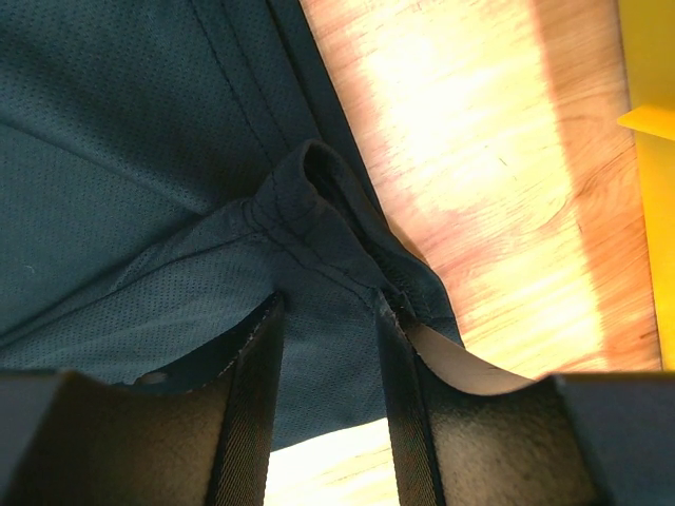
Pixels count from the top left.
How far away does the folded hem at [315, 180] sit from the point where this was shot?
about 12.8 cm
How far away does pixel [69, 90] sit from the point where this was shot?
about 10.9 cm
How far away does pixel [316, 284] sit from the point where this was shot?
about 14.8 cm
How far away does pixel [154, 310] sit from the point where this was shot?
about 14.2 cm
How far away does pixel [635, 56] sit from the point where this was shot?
about 11.4 cm
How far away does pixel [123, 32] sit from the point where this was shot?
about 10.7 cm
